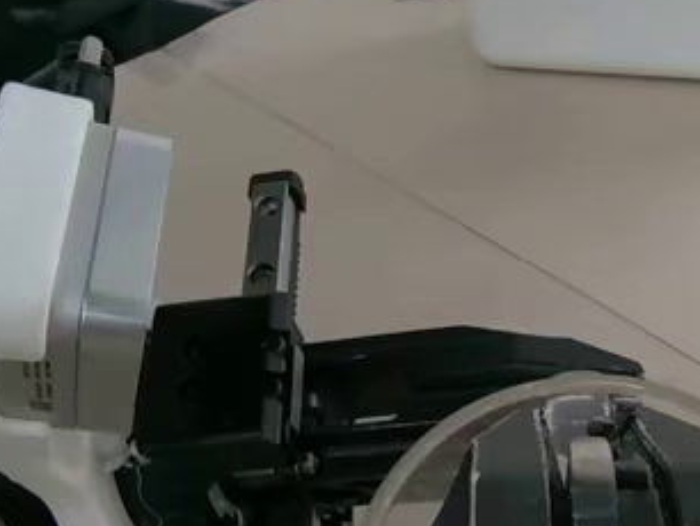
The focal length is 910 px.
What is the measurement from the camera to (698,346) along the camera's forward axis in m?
0.291

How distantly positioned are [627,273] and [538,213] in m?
0.057

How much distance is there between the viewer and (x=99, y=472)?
6.82 inches

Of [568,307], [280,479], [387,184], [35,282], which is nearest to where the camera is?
[35,282]

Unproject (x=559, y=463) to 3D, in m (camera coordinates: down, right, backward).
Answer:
(0.017, 0.018, -0.076)

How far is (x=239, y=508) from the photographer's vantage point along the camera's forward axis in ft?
0.617

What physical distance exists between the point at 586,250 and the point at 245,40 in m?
0.348

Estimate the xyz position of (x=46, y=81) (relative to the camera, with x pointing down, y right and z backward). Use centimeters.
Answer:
(-3.2, -5.3, -17.4)

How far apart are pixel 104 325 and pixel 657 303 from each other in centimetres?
22.2

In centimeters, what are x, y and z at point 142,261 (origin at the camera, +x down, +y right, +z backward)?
(0.0, -3.3, -15.6)

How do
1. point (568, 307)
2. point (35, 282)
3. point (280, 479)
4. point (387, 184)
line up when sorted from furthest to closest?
point (387, 184)
point (568, 307)
point (280, 479)
point (35, 282)

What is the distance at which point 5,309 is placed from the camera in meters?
0.142

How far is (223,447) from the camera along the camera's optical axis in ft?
0.562

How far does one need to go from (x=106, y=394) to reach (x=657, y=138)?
30.9 centimetres

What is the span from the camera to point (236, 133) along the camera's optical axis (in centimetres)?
51.4

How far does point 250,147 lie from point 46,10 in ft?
1.567

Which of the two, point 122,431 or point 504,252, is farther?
point 504,252

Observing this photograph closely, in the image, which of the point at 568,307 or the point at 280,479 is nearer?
the point at 280,479

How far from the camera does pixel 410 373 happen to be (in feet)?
0.613

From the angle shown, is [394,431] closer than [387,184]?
Yes

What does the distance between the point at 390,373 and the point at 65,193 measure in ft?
0.240

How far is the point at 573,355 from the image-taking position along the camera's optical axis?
185mm

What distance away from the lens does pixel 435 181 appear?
0.419 metres
